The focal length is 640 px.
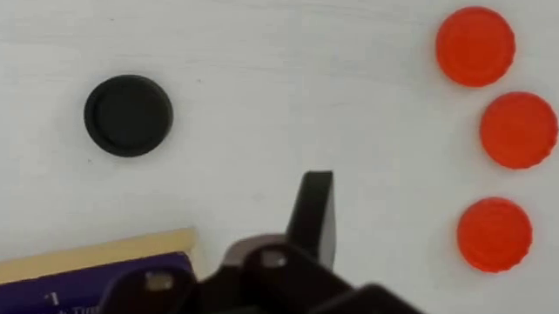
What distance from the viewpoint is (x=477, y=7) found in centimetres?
24.0

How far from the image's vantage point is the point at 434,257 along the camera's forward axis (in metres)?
0.268

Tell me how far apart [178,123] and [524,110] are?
13.9cm

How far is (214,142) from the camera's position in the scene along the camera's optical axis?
0.866 ft

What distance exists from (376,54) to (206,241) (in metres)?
0.103

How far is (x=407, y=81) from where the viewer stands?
0.826 feet

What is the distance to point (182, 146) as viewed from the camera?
265 mm

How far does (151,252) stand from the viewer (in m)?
0.249

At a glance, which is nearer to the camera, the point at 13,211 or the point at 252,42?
the point at 252,42

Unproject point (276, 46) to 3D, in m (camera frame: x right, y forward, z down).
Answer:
(-0.001, 0.253, -0.044)

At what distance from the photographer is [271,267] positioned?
11.5cm

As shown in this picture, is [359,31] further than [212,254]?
No

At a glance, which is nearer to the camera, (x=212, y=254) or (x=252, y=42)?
(x=252, y=42)

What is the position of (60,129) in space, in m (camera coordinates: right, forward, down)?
(-0.084, 0.267, -0.011)

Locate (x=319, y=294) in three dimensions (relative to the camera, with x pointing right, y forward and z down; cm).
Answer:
(0.7, 10.4, 2.2)

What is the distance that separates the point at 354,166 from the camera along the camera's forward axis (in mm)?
262

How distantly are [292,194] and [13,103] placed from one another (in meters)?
0.112

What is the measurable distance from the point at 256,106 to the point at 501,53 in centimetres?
10.0

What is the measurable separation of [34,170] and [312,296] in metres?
0.196

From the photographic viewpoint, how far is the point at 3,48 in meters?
0.261

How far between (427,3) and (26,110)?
0.161m
